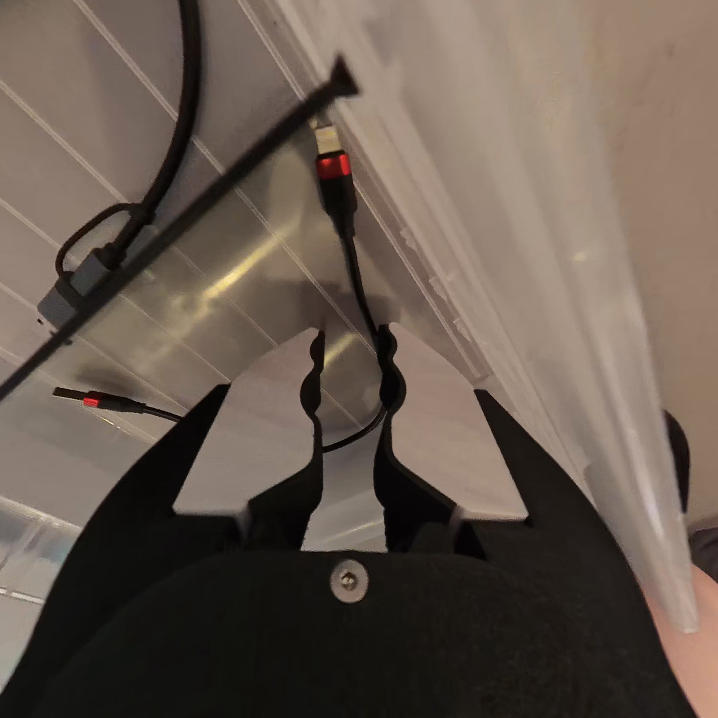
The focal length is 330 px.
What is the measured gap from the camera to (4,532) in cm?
13.1

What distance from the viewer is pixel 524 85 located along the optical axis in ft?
0.316

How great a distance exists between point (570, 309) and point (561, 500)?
6.4 centimetres

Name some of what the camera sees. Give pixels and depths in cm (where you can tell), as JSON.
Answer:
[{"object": "red-banded plug", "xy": [334, 168], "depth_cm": 10.0}, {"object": "thick black cable", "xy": [187, 88]}, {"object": "bin", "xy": [449, 214], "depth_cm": 11.8}]

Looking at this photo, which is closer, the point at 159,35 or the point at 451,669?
the point at 451,669

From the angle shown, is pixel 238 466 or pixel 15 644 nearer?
pixel 238 466

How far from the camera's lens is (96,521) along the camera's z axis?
0.196ft

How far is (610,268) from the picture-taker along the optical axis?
13.2cm

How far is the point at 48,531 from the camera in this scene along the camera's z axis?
0.142m

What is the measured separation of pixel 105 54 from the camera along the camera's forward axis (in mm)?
88

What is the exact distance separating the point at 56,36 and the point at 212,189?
0.164ft

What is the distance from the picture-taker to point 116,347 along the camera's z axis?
14.9 cm

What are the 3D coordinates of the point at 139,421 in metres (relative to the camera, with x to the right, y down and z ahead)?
(-0.121, 0.035, 0.180)

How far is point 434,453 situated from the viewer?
2.96 inches

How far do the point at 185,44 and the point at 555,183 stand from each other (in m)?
0.119

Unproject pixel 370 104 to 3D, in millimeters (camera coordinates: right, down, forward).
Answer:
(3, -78, 98)

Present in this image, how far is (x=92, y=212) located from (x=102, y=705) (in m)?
0.135

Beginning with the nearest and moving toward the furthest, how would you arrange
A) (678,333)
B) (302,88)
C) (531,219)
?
(302,88)
(531,219)
(678,333)
